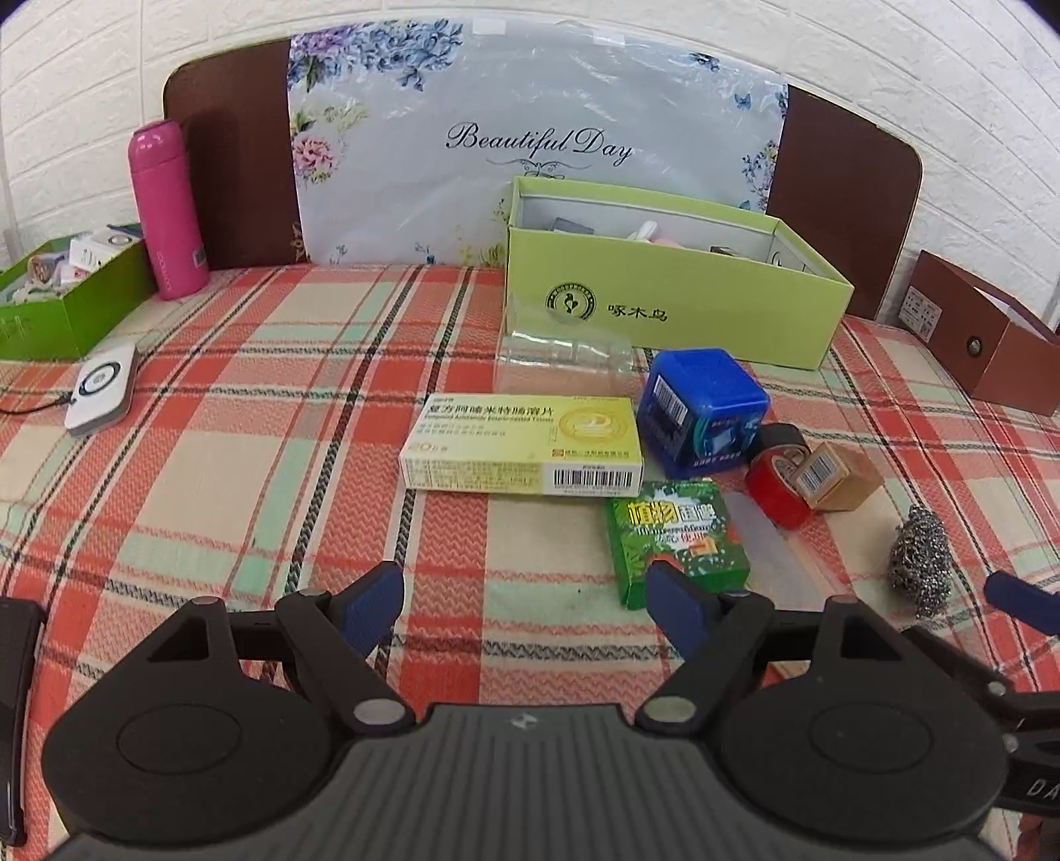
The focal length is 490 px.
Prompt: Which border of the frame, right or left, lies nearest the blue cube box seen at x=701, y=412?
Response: Right.

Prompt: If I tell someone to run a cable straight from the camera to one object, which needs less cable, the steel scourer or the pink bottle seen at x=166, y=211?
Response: The steel scourer.

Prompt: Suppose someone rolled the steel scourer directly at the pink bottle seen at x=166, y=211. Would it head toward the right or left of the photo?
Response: Left.

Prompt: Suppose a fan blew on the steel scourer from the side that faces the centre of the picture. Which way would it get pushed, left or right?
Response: Right.

